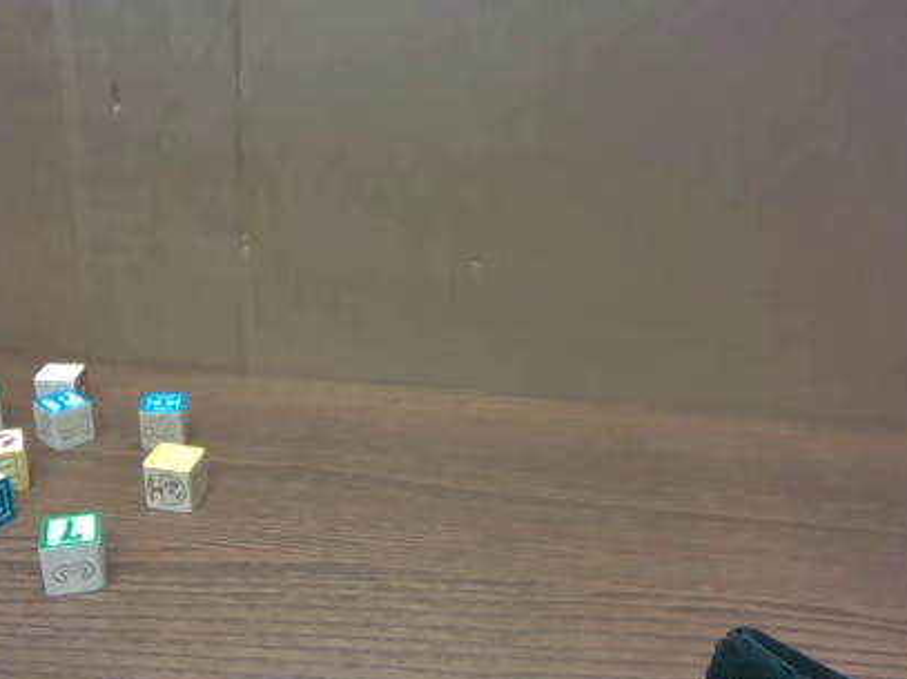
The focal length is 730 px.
[request] Should a planner that only sees the right half of the picture be able to grasp the green-faced cube located at (70,544)?
[A] no [B] yes
[reply] [A]
[request] If the photo were flipped vertically, which side would the green-faced cube located at (70,544) be on, left or right?
[A] left [B] right
[reply] [A]
